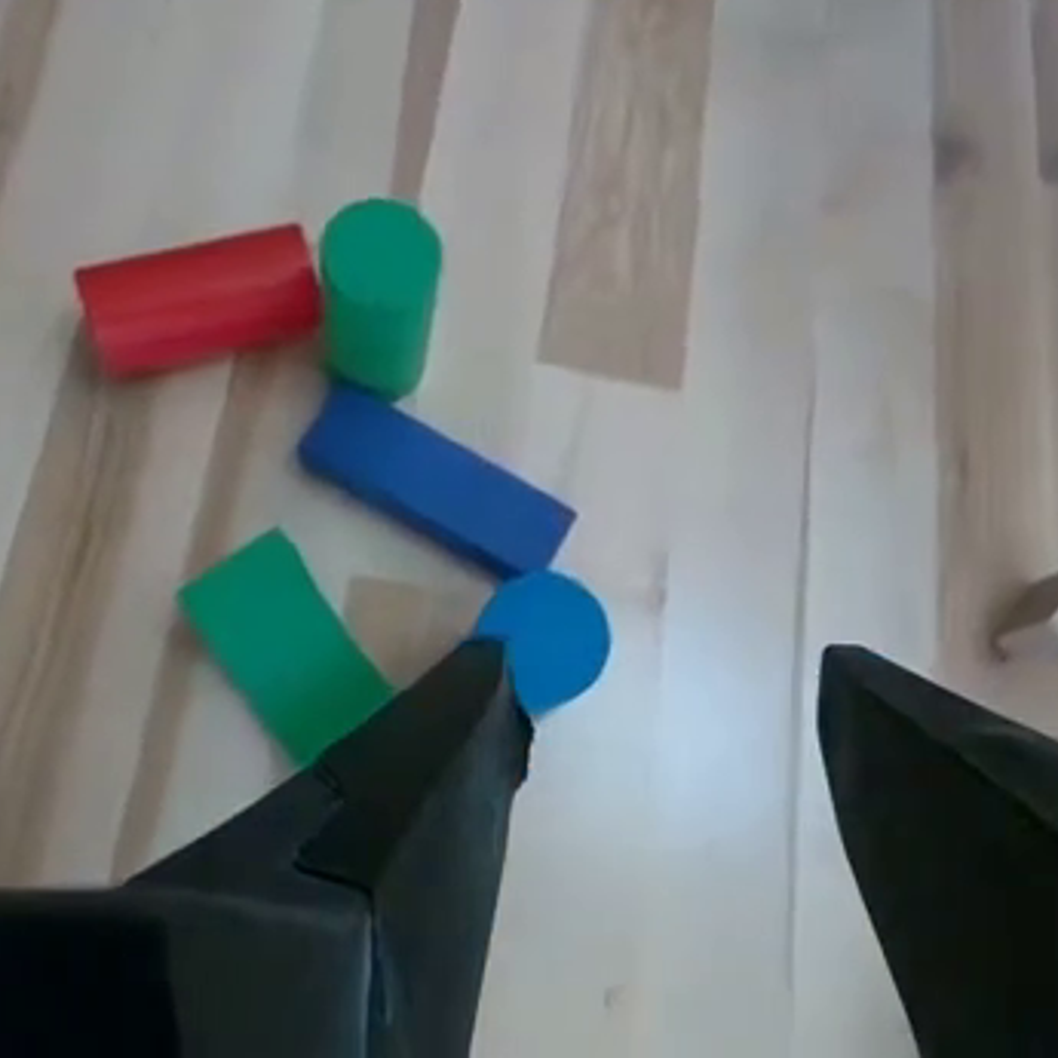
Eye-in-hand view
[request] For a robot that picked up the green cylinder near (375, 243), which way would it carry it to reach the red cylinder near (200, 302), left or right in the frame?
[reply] left
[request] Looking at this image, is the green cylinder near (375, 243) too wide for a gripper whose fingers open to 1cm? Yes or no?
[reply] yes
